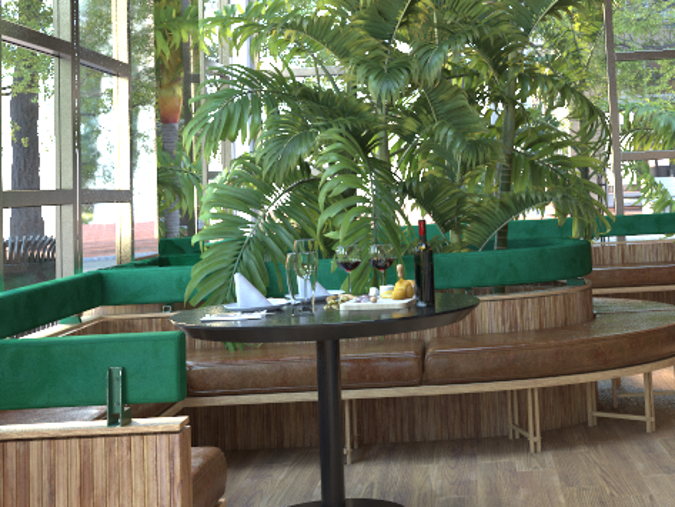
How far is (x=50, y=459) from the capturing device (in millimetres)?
3215

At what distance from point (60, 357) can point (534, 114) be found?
7.43 meters

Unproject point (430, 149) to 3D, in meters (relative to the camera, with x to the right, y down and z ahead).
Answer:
(0.47, -0.53, 6.47)

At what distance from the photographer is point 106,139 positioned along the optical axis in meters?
6.21

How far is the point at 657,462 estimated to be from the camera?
5.27 metres

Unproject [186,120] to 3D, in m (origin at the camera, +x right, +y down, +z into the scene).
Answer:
(-0.80, -0.71, 6.83)

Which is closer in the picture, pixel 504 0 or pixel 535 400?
pixel 535 400

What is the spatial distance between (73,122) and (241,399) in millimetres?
1611

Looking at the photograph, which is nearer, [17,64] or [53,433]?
[53,433]

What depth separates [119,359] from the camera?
3.21m

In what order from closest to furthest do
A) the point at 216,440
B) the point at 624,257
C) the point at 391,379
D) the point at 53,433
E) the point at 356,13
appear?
1. the point at 53,433
2. the point at 391,379
3. the point at 216,440
4. the point at 356,13
5. the point at 624,257

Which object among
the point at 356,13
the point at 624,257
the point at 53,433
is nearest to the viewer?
the point at 53,433

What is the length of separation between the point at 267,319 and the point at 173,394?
117cm

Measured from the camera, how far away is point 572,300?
242 inches

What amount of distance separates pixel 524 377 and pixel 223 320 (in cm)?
166

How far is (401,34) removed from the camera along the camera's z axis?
10.3m

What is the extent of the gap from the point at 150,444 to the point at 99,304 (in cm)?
298

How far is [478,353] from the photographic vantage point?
5498 mm

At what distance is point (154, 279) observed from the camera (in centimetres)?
611

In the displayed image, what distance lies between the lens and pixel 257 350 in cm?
585

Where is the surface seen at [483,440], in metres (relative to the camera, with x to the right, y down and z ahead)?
(0.67, 0.84, 5.94)

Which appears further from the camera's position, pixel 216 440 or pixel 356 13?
pixel 356 13

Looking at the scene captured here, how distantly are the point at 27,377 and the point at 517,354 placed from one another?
2.72m
